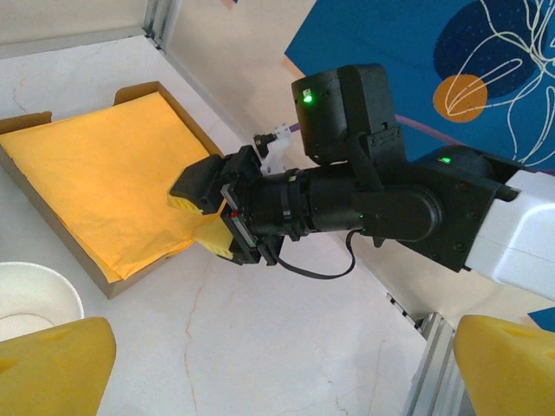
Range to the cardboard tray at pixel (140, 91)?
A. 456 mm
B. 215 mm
A
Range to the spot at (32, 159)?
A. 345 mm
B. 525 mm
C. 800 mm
A
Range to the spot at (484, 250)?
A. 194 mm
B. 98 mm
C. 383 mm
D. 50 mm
A
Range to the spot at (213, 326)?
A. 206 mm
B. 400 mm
B
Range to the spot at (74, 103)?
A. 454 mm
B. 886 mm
A
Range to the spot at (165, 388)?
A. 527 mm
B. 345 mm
B
